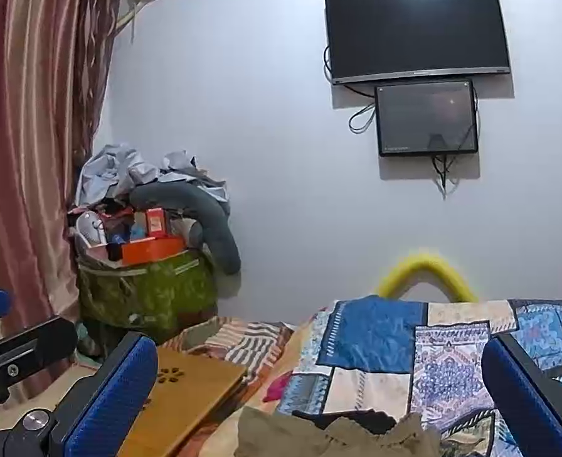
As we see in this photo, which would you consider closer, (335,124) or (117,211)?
(335,124)

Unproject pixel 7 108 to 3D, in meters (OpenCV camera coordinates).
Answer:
(-1.270, -0.539, 1.390)

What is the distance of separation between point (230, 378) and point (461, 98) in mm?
1255

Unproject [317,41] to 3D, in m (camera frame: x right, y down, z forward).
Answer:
(0.145, -0.825, 1.571)

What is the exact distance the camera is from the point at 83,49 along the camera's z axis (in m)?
1.794

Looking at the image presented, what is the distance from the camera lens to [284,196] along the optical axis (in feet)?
5.759

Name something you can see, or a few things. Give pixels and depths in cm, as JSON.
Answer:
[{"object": "wooden lap tray", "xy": [179, 405], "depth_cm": 74.8}, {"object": "green bin", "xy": [147, 292], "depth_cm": 156.5}]

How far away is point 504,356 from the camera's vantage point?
0.090 m

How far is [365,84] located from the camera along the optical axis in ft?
4.988

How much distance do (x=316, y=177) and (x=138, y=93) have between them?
1.164 meters

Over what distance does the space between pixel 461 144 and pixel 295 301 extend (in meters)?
1.025

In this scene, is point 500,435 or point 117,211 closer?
point 500,435

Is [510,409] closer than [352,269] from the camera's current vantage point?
Yes

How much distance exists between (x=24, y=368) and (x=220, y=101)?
1806 mm

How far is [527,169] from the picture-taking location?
4.298ft

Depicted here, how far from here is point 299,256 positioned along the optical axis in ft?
5.812

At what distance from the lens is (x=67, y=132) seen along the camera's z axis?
1.782m

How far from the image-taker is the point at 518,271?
138.9 cm
